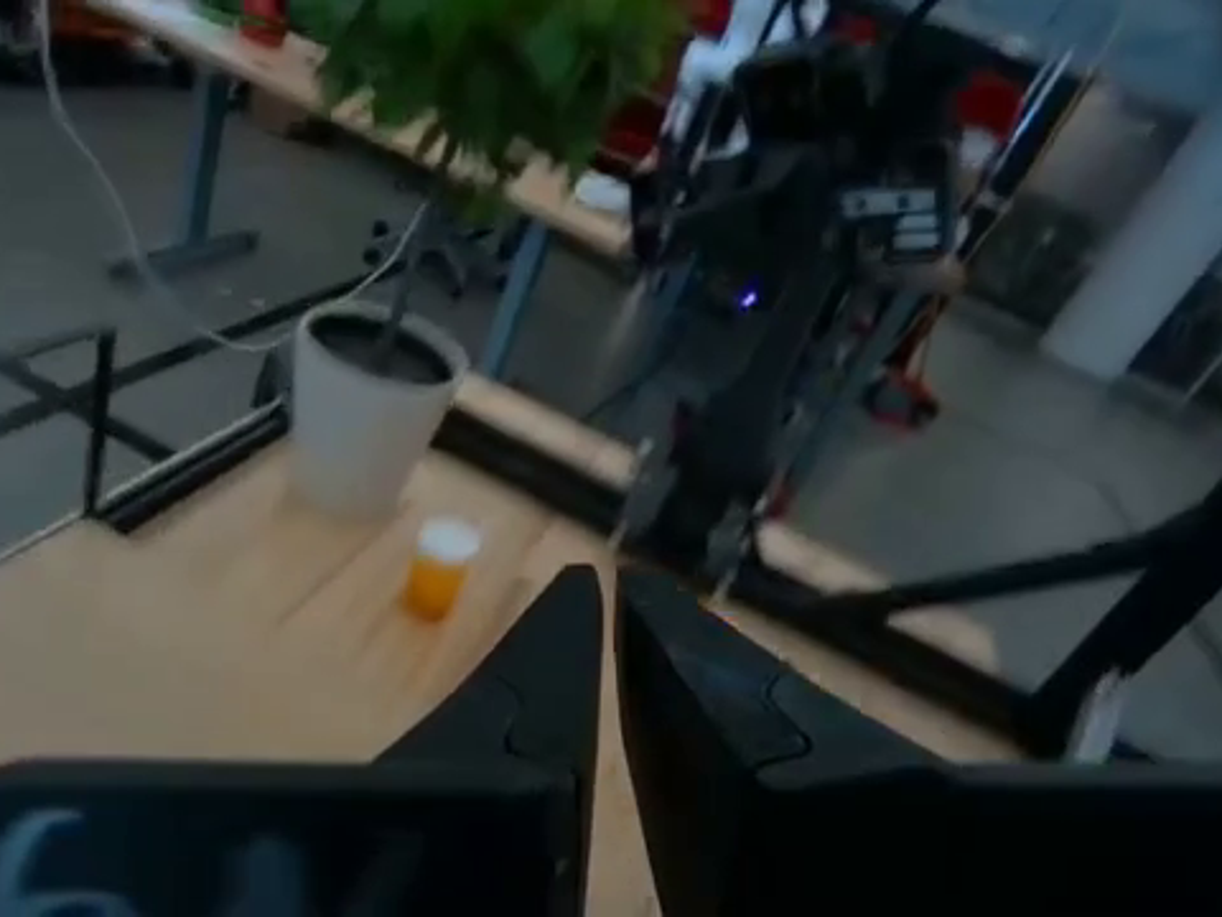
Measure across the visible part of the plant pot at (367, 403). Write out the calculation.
Real size ≈ 11.4 cm
Edges: (294, 374), (428, 441)
Apparent size = √((428 − 294)² + (441 − 374)²) = 150 px
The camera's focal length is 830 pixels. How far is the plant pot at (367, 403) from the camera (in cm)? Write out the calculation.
Distance from the camera = focal length × real size ÷ apparent size = 830 × 11.4 ÷ 150 = 63.1 cm
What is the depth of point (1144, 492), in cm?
432.3
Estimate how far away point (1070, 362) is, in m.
4.99
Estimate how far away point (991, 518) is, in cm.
345.8
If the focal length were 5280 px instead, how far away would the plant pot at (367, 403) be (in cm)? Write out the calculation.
Distance from the camera = focal length × real size ÷ apparent size = 5280 × 11.4 ÷ 150 = 401.3 cm
